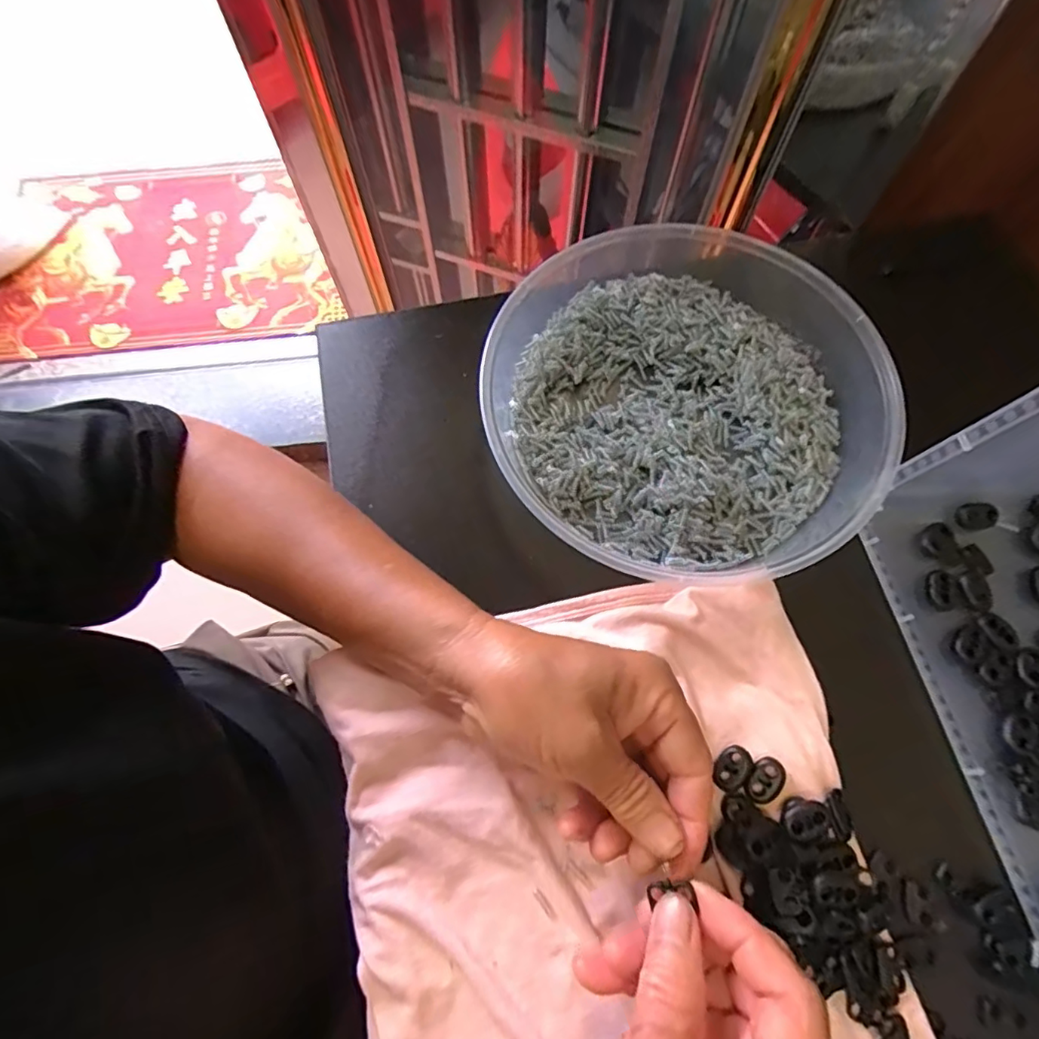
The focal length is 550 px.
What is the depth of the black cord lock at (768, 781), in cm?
26.0
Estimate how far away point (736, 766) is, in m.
0.261
